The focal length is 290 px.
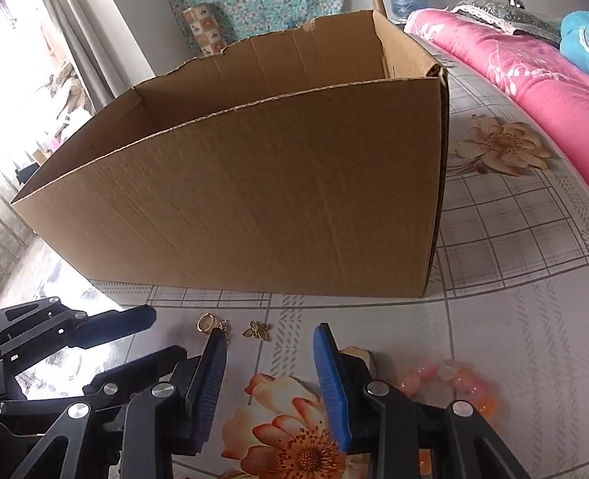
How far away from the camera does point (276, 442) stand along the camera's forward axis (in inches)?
4.36

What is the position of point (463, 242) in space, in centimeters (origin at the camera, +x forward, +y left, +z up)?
(15.1, -10.0, 0.0)

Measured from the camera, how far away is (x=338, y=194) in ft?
0.32

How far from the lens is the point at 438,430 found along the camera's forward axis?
6.1 cm

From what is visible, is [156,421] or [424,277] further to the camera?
[424,277]

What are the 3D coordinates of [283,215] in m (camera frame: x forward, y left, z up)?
(0.111, 0.004, 0.009)

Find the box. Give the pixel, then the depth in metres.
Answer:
(261, 198), 0.105 metres

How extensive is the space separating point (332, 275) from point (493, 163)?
0.16 m

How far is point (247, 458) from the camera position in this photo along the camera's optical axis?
10.8 cm

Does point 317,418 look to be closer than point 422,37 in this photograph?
Yes

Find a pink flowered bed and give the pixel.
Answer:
[555,93]

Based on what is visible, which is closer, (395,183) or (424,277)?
(395,183)

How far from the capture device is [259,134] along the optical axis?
0.08 metres

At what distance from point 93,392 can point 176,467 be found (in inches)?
2.38

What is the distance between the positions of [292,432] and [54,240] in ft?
0.74

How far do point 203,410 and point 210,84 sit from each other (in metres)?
0.32

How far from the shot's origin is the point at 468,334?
0.12 metres

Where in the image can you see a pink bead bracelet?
[453,379]

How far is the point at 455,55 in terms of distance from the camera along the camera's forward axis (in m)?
0.39

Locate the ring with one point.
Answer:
(205, 322)

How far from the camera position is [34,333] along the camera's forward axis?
103mm

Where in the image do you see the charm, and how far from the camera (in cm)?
(255, 329), 15.5 cm
